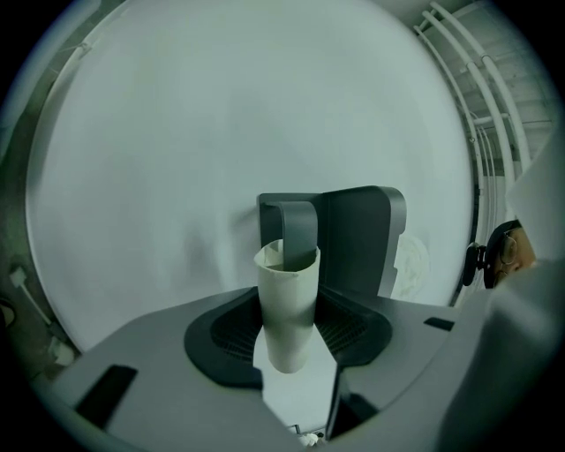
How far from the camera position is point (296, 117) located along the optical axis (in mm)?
132

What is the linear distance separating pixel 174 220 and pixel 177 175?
0.046 meters

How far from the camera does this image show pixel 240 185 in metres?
0.130

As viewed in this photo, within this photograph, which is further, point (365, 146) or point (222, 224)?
point (365, 146)

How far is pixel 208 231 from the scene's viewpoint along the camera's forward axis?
0.420ft

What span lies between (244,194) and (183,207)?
0.211ft

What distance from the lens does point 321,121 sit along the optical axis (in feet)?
0.464

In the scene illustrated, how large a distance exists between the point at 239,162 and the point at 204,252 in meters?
0.101

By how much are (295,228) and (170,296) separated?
0.175m

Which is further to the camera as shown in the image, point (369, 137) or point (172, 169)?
point (369, 137)

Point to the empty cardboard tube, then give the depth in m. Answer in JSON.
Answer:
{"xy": [287, 331], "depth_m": 0.073}

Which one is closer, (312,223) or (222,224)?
(312,223)

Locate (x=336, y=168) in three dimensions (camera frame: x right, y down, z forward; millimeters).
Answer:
(70, -73, 157)

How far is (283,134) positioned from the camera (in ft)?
0.436

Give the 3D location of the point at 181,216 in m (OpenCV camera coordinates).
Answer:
(-0.103, -0.008, 0.117)

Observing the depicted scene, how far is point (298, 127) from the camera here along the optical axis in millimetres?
136

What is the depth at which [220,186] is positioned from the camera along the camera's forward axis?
0.124 m

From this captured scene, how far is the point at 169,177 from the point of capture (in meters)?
0.107
